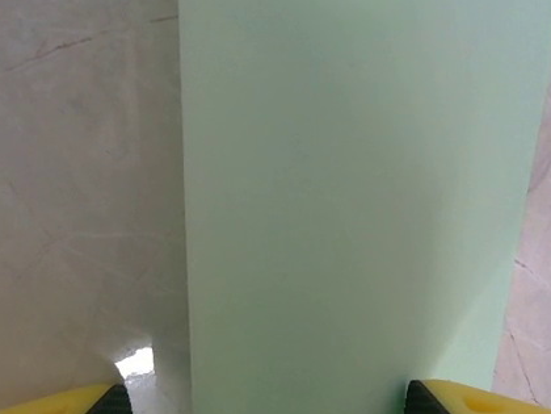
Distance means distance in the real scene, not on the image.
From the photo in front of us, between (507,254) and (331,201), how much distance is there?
2.15 inches

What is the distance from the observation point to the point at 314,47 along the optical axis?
0.282 ft

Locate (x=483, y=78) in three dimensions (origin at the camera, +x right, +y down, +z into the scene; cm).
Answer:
(4.1, -2.6, 10.3)

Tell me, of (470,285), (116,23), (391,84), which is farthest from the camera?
(470,285)

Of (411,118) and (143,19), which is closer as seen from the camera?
(143,19)

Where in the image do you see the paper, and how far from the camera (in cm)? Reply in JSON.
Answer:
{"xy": [361, 157], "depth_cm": 9.5}

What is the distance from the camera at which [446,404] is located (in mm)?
77

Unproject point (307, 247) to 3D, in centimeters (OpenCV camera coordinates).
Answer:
(0.6, 0.8, 9.5)

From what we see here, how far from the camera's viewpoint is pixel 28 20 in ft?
0.225

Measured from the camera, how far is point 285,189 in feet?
0.299

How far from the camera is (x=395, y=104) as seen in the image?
0.312 ft

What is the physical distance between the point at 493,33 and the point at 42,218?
89 millimetres

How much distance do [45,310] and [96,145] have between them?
2.8 cm

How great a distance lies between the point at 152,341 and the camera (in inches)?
3.54

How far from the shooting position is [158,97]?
0.258 ft

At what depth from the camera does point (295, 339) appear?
0.100m

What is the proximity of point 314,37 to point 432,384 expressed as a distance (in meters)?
0.060

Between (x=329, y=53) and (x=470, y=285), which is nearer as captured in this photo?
(x=329, y=53)
